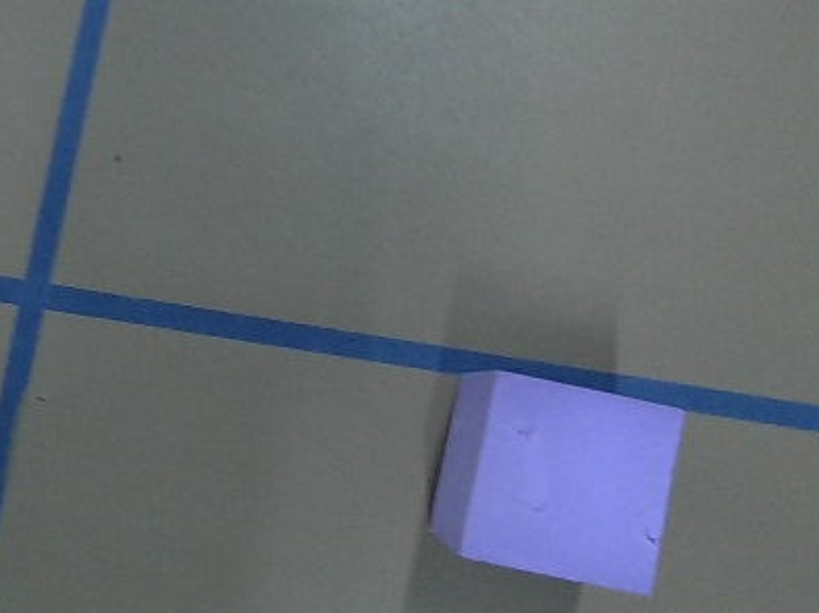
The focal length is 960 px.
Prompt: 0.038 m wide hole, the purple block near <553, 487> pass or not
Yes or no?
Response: no

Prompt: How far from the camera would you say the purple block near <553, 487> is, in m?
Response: 0.302 m

